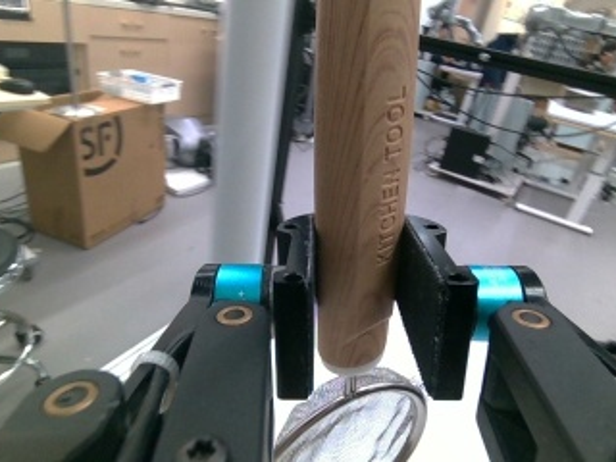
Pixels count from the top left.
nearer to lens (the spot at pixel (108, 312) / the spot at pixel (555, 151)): spot at pixel (108, 312)
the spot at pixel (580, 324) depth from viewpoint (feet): 6.0
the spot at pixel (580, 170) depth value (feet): 11.1
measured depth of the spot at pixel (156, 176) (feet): 6.5
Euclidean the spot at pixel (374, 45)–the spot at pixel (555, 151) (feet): 14.9
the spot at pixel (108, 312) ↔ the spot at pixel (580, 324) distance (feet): 6.3
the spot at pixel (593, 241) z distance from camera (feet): 8.9
